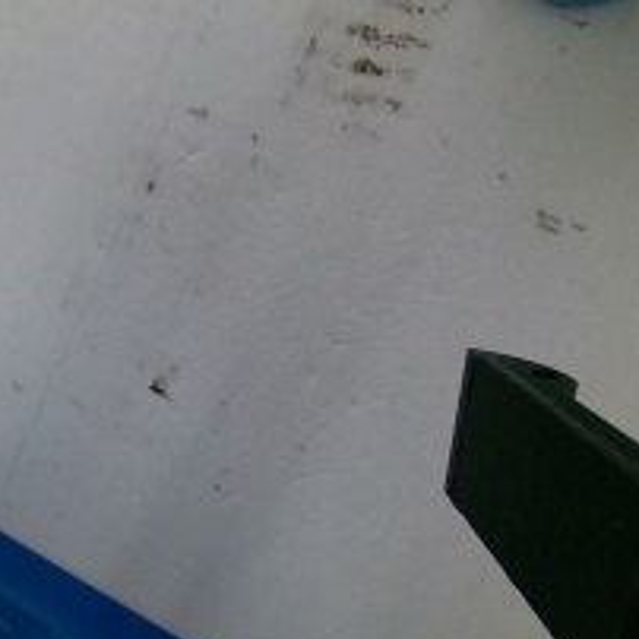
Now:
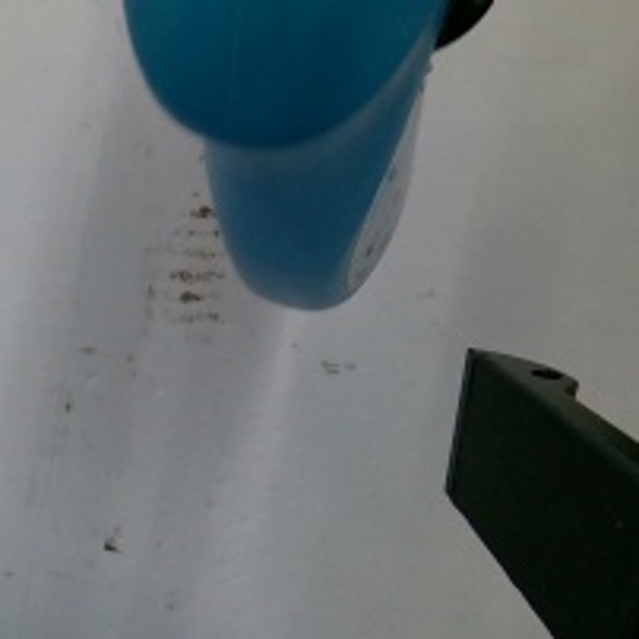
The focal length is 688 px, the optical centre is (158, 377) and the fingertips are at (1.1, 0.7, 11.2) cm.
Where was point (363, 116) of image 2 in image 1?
out of view
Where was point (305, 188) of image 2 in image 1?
out of view
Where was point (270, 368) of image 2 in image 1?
[455, 200]
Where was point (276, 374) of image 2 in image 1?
[461, 212]
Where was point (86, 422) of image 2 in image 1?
[170, 213]
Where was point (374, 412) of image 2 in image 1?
[592, 303]
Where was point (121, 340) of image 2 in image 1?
[250, 109]
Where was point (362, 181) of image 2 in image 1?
out of view
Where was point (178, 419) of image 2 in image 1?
[300, 240]
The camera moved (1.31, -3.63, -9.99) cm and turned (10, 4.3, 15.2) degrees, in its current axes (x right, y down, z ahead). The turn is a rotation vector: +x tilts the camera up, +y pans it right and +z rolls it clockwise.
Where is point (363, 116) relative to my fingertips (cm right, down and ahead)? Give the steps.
In image 1: out of view, so can't triangulate
Depth by eye ≈ 10.3 cm
Right of the camera = (x − centre x) × depth ÷ focal length = (363 − 158) × 10.3 ÷ 688 = 3.1 cm
Down from the camera = (y − centre y) × depth ÷ focal length = (116 − 377) × 10.3 ÷ 688 = -3.9 cm
From the fingertips = (right, down, depth) − fingertips = (3.1, -3.9, 10.3) − (1.1, 0.7, 11.2) = (2.0, -4.6, -0.9) cm
Would closing now pinch that exact spot? no
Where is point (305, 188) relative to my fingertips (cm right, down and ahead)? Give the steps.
In image 1: out of view, so can't triangulate
Depth by eye ≈ 11.8 cm
Right of the camera = (x − centre x) × depth ÷ focal length = (305 − 158) × 11.8 ÷ 688 = 2.5 cm
Down from the camera = (y − centre y) × depth ÷ focal length = (188 − 377) × 11.8 ÷ 688 = -3.2 cm
From the fingertips = (right, down, depth) − fingertips = (2.5, -3.2, 11.8) − (1.1, 0.7, 11.2) = (1.4, -3.9, 0.6) cm
Would closing now pinch that exact spot? no
